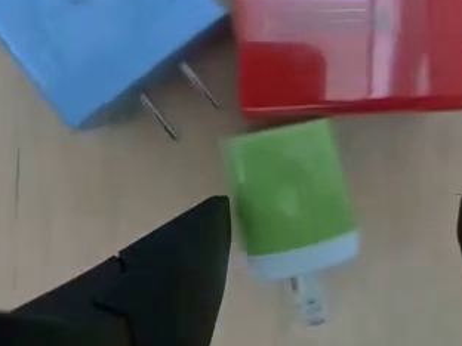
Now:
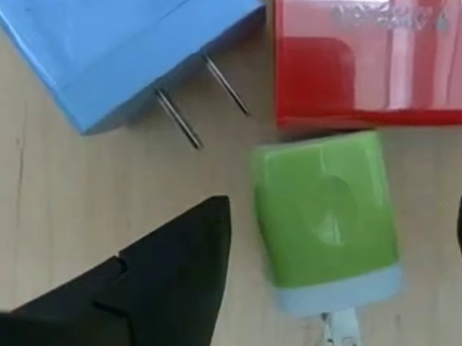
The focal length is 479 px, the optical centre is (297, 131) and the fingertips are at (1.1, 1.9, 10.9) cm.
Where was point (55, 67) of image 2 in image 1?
[45, 70]
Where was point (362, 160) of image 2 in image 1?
[318, 144]
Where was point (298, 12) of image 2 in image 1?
[259, 19]
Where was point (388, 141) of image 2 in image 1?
[339, 126]
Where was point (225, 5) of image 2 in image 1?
[192, 13]
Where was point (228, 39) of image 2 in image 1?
[197, 43]
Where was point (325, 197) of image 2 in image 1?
[287, 176]
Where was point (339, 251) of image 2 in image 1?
[301, 221]
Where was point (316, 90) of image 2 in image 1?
[277, 86]
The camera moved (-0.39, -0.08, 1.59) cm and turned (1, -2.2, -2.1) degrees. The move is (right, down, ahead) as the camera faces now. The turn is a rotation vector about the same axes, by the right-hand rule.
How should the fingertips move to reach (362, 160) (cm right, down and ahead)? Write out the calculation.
Match in image 1: (318, 144)
Lens distortion: small
Corrected for the turn = (318, 144) rotated by (-1, 2.2, 2.1) degrees = (336, 154)
Disparity in x = 336 - 362 = -26 px
Pixels from centre = 336 - 297 = 39 px
Depth = (focal length · move right - pixels from centre · move ahead) / disparity = (479 · (-0.39) - 39 · 1.59) / (-26) = (-186.81 - 62.01) / (-26) = -248.82 / (-26) = 9.6 cm
Right of the camera = (x - centre x) · depth / focal length = (362 - 297) · 9.6 / 479 = 1.3 cm
Down from the camera = (y - centre y) · depth / focal length = (160 - 131) · 9.6 / 479 = 0.6 cm
Offset = (right, down, depth) - fingertips = (1.3, 0.6, 9.6) - (1.1, 1.9, 10.9) = (0.2, -1.3, -1.3) cm
Between the fingers? maybe
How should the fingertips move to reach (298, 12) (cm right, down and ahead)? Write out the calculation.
Match in image 1: (259, 19)
Lens distortion: small
Corrected for the turn = (259, 19) rotated by (-1, 2.2, 2.1) degrees = (282, 27)
Disparity in x = 282 - 298 = -16 px
Pixels from centre = 282 - 297 = -15 px
Depth = (focal length · move right - pixels from centre · move ahead) / disparity = (479 · (-0.39) - (-15) · 1.59) / (-16) = (-186.81 - (-23.85)) / (-16) = -162.96 / (-16) = 10.2 cm
Right of the camera = (x - centre x) · depth / focal length = (298 - 297) · 10.2 / 479 = 0.0 cm
Down from the camera = (y - centre y) · depth / focal length = (12 - 131) · 10.2 / 479 = -2.5 cm
Offset = (right, down, depth) - fingertips = (0.0, -2.5, 10.2) - (1.1, 1.9, 10.9) = (-1.1, -4.4, -0.7) cm
Between the fingers? no
